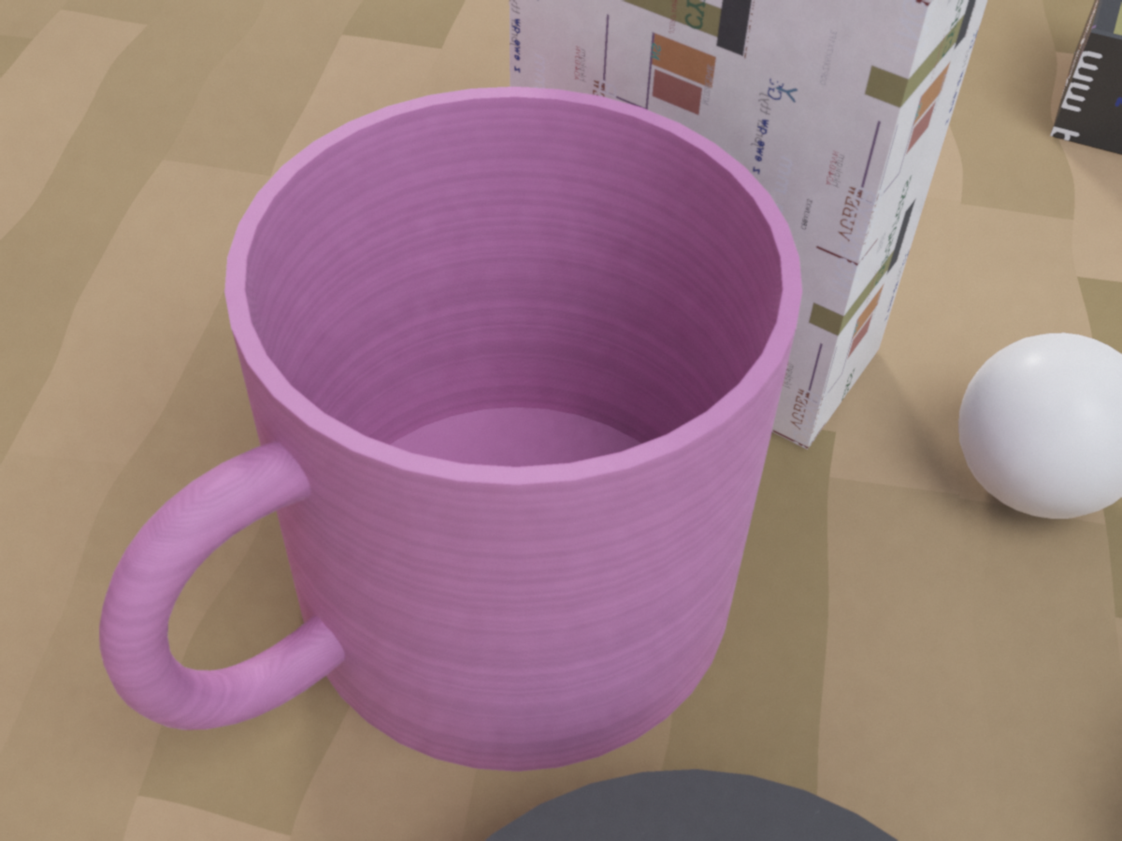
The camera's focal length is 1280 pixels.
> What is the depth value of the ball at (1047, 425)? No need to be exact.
26 cm
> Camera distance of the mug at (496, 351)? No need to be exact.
28 cm
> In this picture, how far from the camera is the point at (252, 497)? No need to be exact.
19 cm
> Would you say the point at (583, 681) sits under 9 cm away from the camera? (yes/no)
no
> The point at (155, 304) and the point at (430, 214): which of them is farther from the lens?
the point at (155, 304)
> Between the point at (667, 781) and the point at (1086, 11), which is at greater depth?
the point at (1086, 11)
